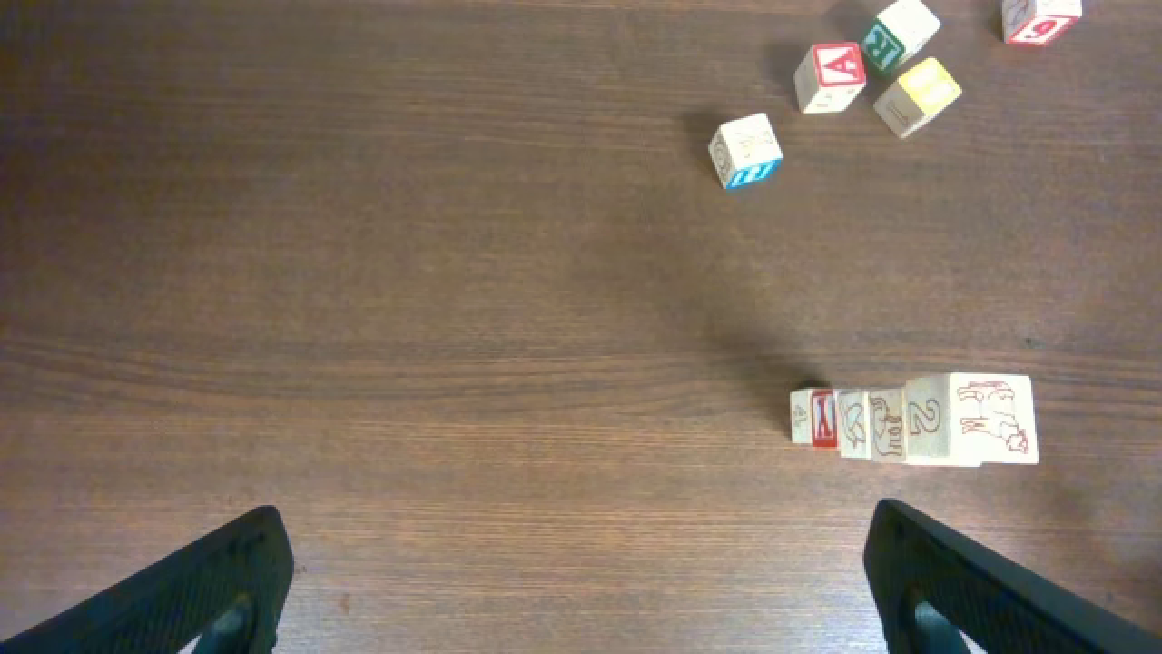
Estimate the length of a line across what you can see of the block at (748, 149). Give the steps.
Real span: about 3.8 cm
Endpoints: (713, 161), (775, 141)
Span in the image = sqrt((775 - 713)^2 + (161 - 141)^2) = 65 px
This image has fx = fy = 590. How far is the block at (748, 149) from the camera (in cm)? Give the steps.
Distance from the camera = focal length * real span / span in the image = 590 * 3.8 / 65 = 34.5 cm
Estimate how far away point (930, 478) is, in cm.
34.8
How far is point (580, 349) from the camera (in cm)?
35.6
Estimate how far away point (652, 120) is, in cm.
38.6
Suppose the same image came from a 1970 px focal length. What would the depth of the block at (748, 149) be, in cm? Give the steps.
Distance from the camera = focal length * real span / span in the image = 1970 * 3.8 / 65 = 115.2 cm
